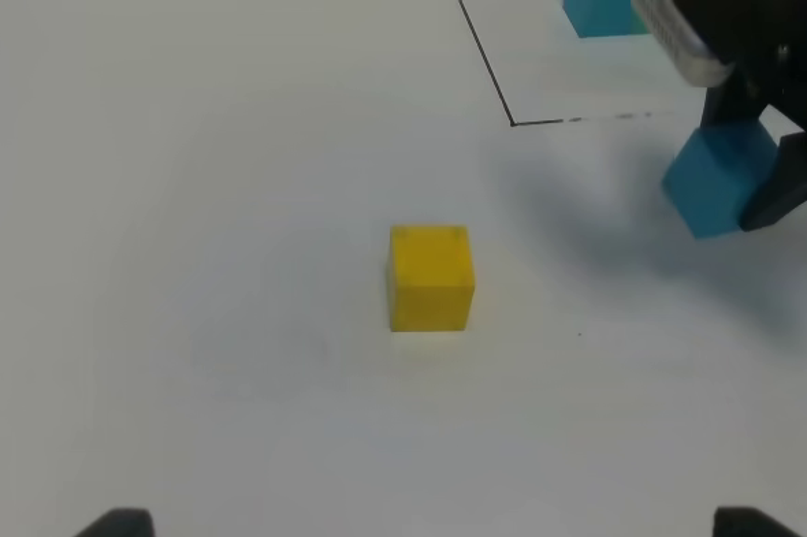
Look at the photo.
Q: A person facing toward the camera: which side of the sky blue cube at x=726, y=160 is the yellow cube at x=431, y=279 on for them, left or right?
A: right
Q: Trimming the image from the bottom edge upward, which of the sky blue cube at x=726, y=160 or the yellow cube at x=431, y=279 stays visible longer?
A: the sky blue cube
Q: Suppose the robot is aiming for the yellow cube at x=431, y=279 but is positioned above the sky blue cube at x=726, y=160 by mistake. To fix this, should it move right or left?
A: left
